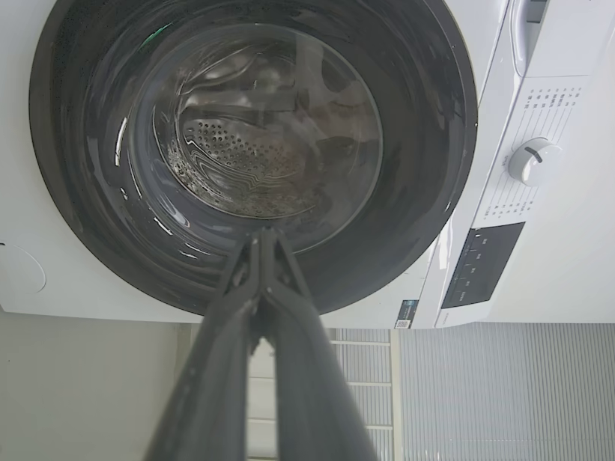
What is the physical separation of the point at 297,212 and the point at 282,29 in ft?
0.801

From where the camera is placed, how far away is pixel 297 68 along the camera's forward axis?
0.421m

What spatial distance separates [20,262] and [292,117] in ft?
1.553

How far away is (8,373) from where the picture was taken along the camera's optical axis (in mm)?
644

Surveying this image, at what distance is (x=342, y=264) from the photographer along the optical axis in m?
0.505

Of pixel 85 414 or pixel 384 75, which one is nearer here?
pixel 384 75

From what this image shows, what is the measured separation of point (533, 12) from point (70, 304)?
29.09 inches

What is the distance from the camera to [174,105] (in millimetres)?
463

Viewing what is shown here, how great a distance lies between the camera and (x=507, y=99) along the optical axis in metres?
0.426

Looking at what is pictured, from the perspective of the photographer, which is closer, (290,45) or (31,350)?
(290,45)

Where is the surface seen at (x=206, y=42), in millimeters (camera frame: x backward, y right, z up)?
(-391, -112, 210)

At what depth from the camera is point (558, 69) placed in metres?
0.416

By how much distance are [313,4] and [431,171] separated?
21.9 centimetres

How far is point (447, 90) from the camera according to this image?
1.249 feet

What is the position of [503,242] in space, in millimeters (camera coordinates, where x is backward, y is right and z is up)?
(-558, 280, -17)

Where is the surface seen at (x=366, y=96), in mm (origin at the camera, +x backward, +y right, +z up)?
(-421, 67, 153)

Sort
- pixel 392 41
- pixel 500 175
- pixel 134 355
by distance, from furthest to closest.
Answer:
pixel 134 355 → pixel 500 175 → pixel 392 41

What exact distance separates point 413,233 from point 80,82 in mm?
420

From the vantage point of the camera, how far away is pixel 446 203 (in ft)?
1.482

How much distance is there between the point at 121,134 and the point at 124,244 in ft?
0.467

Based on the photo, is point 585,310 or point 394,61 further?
point 585,310

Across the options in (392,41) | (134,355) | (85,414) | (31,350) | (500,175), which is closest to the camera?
(392,41)

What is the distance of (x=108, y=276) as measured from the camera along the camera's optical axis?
0.542 meters
